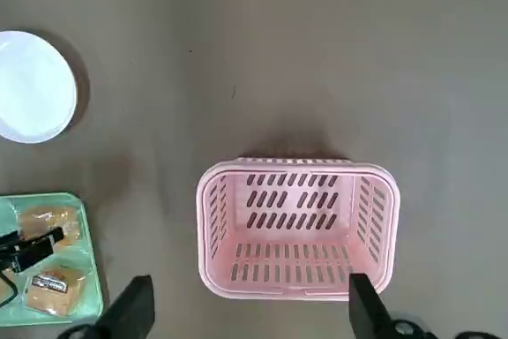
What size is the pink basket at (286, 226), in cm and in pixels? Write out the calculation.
Physical span ≈ 27.4 cm
Edges: (198, 227), (395, 231)
Apparent span = √((395 - 198)² + (231 - 227)²) = 197 px
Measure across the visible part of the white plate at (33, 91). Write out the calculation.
Physical span ≈ 18.2 cm
Edges: (33, 34), (33, 143)
Apparent span = 143 - 34 = 109 px
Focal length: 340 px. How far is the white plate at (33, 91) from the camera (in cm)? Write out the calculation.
Distance from the camera = focal length · physical span / apparent span = 340 · 18.2 / 109 = 56.8 cm
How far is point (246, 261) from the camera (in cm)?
56.7
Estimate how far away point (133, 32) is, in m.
0.561
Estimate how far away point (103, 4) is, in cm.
55.3
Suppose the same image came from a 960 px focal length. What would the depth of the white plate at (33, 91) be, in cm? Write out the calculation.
Distance from the camera = focal length · physical span / apparent span = 960 · 18.2 / 109 = 160.3 cm
